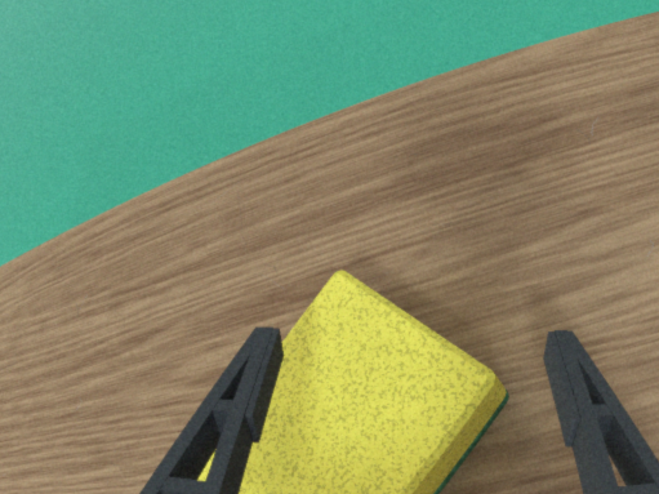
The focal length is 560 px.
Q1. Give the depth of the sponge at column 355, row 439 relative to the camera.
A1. 15.0 centimetres

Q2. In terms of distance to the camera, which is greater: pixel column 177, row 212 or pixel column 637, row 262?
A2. pixel column 177, row 212

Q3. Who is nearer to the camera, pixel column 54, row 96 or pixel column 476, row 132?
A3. pixel column 476, row 132

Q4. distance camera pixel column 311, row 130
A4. 25.3 centimetres

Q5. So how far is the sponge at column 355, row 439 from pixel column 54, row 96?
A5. 200.3 centimetres

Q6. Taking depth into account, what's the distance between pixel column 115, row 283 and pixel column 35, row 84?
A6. 207.8 centimetres

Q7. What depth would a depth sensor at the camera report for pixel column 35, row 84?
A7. 193.6 centimetres

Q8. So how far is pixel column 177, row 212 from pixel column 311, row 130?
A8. 7.7 centimetres

